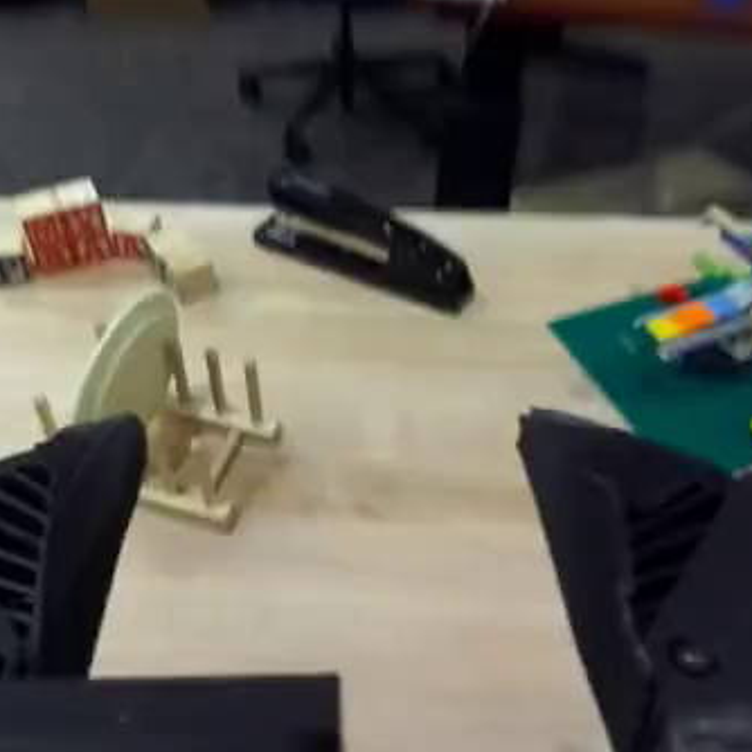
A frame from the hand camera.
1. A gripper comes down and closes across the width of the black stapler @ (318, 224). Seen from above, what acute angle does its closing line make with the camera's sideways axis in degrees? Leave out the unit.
63
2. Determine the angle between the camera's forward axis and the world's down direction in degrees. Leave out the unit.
44
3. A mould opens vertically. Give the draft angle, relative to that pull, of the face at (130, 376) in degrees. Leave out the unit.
4
